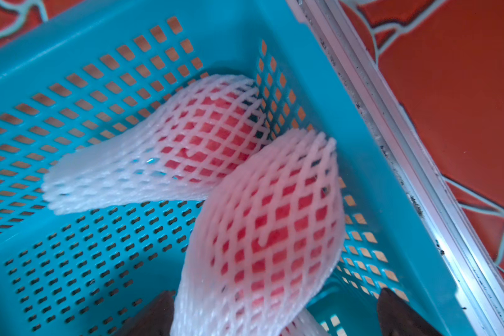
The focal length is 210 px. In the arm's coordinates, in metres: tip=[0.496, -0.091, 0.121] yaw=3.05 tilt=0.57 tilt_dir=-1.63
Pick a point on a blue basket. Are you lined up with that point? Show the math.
Blue basket: at (83, 76)
Going straight down, the gripper lands at: (278, 300)
Error right in the image ≈ -0.113 m
Error up in the image ≈ 0.107 m
Image right, in the arm's axes = (cos(yaw), sin(yaw)) = (cos(3.05), sin(3.05)) = (-0.996, 0.091)
Image up, in the arm's axes = (-sin(yaw), cos(yaw)) = (-0.091, -0.996)
Move = error right * image right + error up * image up = -0.113 * (-0.996, 0.091) + 0.107 * (-0.091, -0.996) = (0.103, -0.117) m
Goal = tip + move = (0.496, -0.091) + (0.103, -0.117) = (0.599, -0.208) m
Distance to move = sqrt(0.103^2 + (-0.117)^2) = 0.156 m
Lined up (within 0.02 m)? 0.156 >= 0.02, so no
